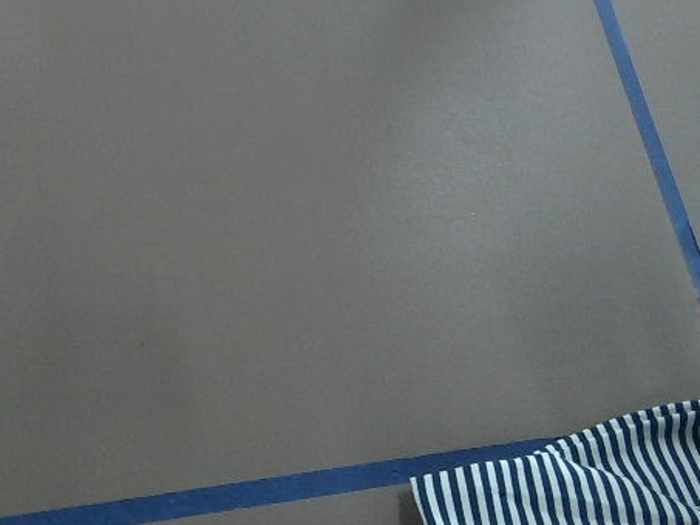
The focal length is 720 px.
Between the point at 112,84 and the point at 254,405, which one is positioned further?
the point at 112,84

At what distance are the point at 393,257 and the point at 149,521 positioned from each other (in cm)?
15.1

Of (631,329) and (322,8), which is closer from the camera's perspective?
(631,329)

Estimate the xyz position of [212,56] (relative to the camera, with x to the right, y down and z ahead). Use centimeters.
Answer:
(-6.9, -10.3, 35.4)

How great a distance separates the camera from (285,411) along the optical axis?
30.3 centimetres

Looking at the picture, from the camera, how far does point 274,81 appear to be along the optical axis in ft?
1.162

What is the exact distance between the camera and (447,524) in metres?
0.294

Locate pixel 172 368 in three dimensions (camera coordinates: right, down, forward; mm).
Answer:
(-75, 44, 301)

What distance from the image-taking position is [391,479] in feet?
0.991

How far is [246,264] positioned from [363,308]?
0.184 feet

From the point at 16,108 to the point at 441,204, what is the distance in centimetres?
20.6

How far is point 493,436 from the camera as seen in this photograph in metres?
0.315

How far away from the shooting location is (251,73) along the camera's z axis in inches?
13.94

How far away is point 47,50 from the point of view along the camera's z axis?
0.341 metres

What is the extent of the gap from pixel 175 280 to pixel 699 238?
25.4 cm

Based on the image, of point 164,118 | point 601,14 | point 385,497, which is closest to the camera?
point 385,497

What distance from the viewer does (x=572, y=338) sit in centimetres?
33.4

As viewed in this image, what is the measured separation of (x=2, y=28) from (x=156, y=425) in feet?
0.684

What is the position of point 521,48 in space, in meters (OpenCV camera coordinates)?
(0.092, -0.114, 0.384)

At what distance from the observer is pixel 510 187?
1.162 ft

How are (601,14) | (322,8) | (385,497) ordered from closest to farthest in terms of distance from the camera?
(385,497) < (322,8) < (601,14)

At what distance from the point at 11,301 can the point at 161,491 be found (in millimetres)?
102
